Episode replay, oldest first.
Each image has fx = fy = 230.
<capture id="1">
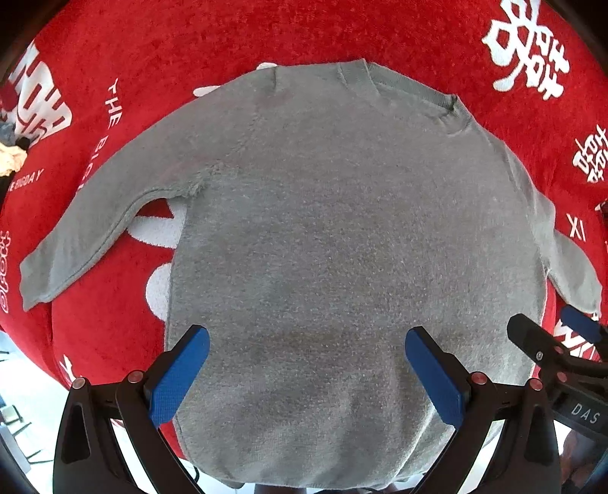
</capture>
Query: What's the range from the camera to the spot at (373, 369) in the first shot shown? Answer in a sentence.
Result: The spot at (373, 369) in the first shot shown sits 19.7 cm from the camera.
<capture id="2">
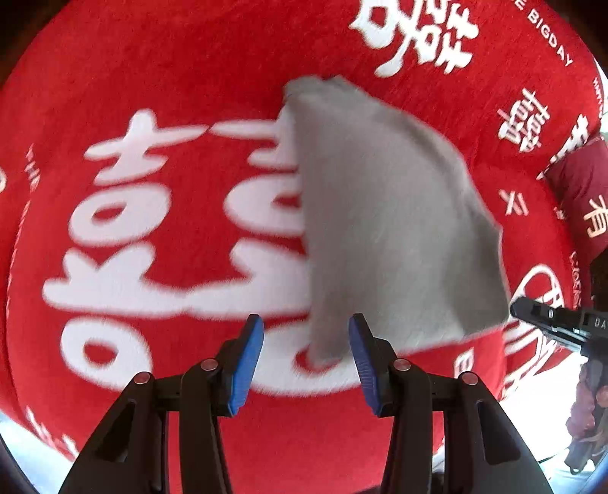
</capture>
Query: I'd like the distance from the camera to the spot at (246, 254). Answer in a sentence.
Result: In camera coordinates, the spot at (246, 254) has a depth of 20.0 cm.
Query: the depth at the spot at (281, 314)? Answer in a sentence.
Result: Seen from the camera, the spot at (281, 314) lies at a depth of 19.3 cm.
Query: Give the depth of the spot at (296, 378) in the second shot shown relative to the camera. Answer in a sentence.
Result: The distance from the camera to the spot at (296, 378) in the second shot shown is 18.2 cm.
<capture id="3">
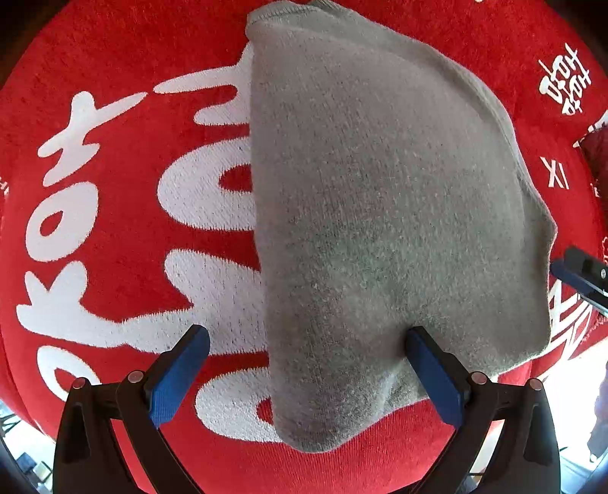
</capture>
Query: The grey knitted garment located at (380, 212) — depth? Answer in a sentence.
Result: The camera is separated from the grey knitted garment located at (380, 212) by 11.3 cm.
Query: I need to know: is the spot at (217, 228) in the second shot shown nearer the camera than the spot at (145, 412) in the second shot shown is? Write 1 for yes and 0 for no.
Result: 0
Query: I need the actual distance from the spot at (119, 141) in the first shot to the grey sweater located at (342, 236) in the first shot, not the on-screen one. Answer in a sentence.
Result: The spot at (119, 141) in the first shot and the grey sweater located at (342, 236) in the first shot sit about 35.4 cm from each other.
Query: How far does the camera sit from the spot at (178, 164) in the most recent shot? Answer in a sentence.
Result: Measured from the camera, the spot at (178, 164) in the most recent shot is 13.1 cm away.
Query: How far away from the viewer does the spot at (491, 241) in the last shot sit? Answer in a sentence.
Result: Relative to the camera, the spot at (491, 241) in the last shot sits at a depth of 12.1 cm.
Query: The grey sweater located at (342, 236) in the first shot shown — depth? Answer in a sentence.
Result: The distance from the camera to the grey sweater located at (342, 236) in the first shot shown is 22.3 cm.
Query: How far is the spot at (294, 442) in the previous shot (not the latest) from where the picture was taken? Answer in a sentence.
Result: In camera coordinates, the spot at (294, 442) in the previous shot (not the latest) has a depth of 16.9 cm.
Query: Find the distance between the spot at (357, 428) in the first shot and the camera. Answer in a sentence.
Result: The camera depth at the spot at (357, 428) in the first shot is 18.8 cm.
